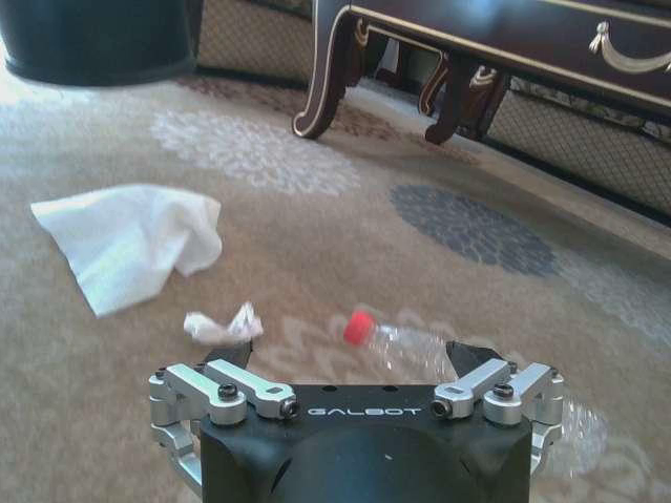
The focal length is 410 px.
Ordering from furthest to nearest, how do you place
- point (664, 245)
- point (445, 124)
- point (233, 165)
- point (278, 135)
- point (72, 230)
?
point (445, 124), point (664, 245), point (278, 135), point (233, 165), point (72, 230)

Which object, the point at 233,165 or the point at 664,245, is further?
the point at 664,245

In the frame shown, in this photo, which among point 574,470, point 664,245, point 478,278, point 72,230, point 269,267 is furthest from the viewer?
point 664,245

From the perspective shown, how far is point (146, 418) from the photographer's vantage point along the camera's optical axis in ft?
0.952

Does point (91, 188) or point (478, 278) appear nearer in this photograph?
point (91, 188)

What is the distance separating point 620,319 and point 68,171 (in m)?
0.866

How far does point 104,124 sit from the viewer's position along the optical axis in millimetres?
727

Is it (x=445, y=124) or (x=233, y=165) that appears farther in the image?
(x=445, y=124)

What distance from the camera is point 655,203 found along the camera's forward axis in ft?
5.022

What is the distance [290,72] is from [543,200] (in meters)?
0.991

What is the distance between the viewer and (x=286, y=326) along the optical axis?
1.371 ft

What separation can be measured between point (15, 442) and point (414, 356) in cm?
33.5

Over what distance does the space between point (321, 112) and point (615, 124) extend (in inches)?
48.61

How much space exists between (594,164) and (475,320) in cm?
144.9

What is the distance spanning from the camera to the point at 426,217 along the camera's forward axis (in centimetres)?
82.1

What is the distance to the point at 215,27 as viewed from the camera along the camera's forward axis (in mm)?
1243

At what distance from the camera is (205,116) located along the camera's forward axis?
961 millimetres

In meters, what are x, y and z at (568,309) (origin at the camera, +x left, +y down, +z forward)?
(-0.370, 0.092, 0.651)

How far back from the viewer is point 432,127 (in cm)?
151.8

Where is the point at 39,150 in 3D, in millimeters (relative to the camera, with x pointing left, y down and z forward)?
(417, -142, 568)

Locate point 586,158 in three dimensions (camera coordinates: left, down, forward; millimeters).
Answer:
(-1004, -374, 1644)

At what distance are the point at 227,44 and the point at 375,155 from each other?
0.629 meters

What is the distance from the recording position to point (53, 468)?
9.44 inches
